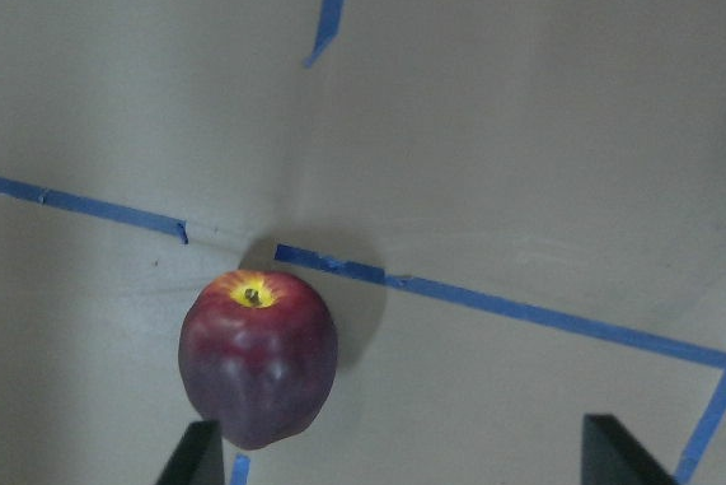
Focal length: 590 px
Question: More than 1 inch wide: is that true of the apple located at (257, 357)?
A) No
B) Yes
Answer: B) Yes

